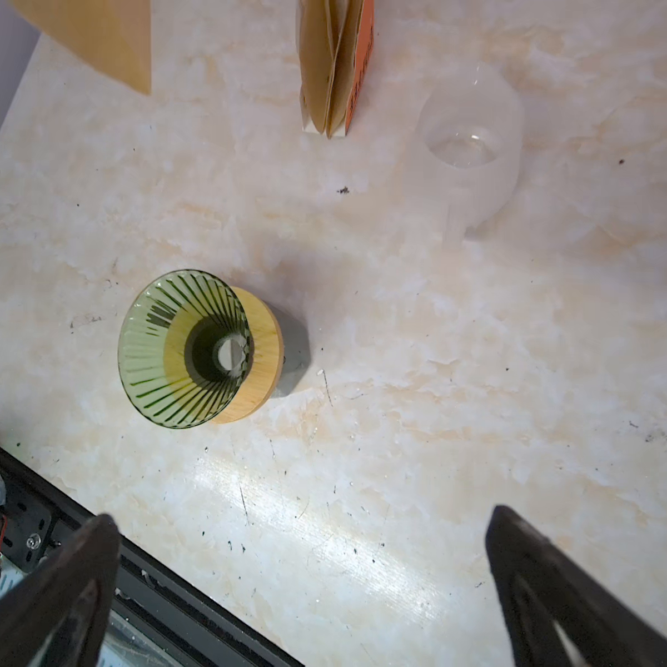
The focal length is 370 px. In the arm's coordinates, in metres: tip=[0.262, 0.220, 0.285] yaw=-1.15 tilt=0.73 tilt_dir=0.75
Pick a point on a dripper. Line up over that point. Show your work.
Dripper: pixel (184, 346)
Spot straight below the gripper: (377, 437)
Error right in the image ≈ -0.135 m
Error up in the image ≈ 0.070 m
Image right, in the arm's axes = (cos(yaw), sin(yaw)) = (cos(-1.15), sin(-1.15)) = (0.408, -0.913)
Image up, in the arm's axes = (-sin(yaw), cos(yaw)) = (0.913, 0.408)
Move = error right × image right + error up × image up = -0.135 × (0.408, -0.913) + 0.070 × (0.913, 0.408) = (0.009, 0.152) m
Target = tip + move = (0.262, 0.220) + (0.009, 0.152) = (0.271, 0.372) m
Distance to move = √(0.009² + 0.152²) = 0.152 m
Already lined up (within 0.02 m)? 0.152 ≥ 0.02, so no
